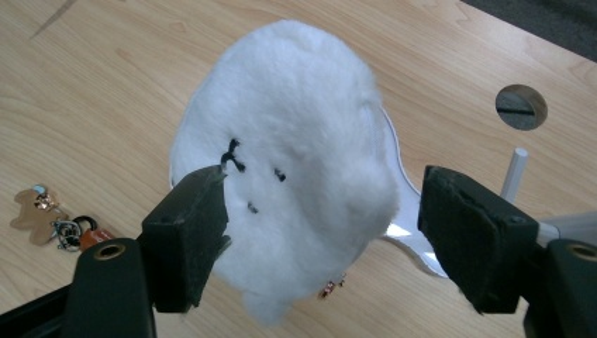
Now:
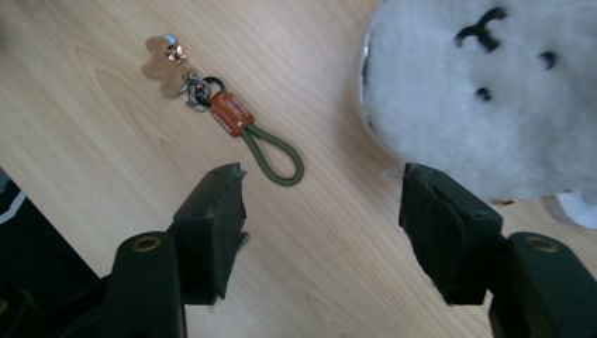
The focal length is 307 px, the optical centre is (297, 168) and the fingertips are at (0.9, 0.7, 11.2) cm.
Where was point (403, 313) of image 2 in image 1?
out of view
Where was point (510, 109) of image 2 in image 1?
[270, 217]
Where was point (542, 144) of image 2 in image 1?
[294, 245]
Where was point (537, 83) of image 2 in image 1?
[278, 194]
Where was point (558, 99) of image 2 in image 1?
[293, 205]
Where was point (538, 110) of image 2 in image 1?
[286, 216]
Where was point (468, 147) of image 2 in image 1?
[254, 255]
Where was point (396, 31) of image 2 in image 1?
[181, 164]
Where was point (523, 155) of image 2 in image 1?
[288, 257]
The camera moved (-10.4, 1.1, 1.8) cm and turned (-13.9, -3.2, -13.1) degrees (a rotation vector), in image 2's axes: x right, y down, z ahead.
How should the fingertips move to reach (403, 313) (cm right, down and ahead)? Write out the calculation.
Match in image 1: out of view, so can't triangulate
Depth ~ 25.9 cm
Right of the camera = (x - centre x) * depth / focal length = (403 - 297) * 25.9 / 307 = 8.9 cm
Down from the camera = (y - centre y) * depth / focal length = (313 - 168) * 25.9 / 307 = 12.2 cm
From the fingertips = (right, down, depth) - fingertips = (8.9, 12.2, 25.9) - (0.9, 0.7, 11.2) = (8.0, 11.5, 14.7) cm
Between the fingers? no
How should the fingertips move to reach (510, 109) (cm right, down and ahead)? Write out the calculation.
Match in image 1: (270, 217)
Lens distortion: small
Without the rotation = (270, 217) rotated by (13.9, 3.2, 13.1) degrees = (285, 137)
Parallax in x = 285 - 510 = -225 px
Pixels from centre = 285 - 297 = -12 px
Depth = (focal length * move right - pixels from centre * move ahead) / parallax = (307 * (-10.4) - (-12) * 1.8) / (-225) = (-3192.8 - (-21.6)) / (-225) = -3171.2 / (-225) = 14.1 cm
Right of the camera = (x - centre x) * depth / focal length = (510 - 297) * 14.1 / 307 = 9.8 cm
Down from the camera = (y - centre y) * depth / focal length = (109 - 168) * 14.1 / 307 = -2.7 cm
From the fingertips = (right, down, depth) - fingertips = (9.8, -2.7, 14.1) - (0.9, 0.7, 11.2) = (8.9, -3.4, 2.9) cm
Between the fingers? no
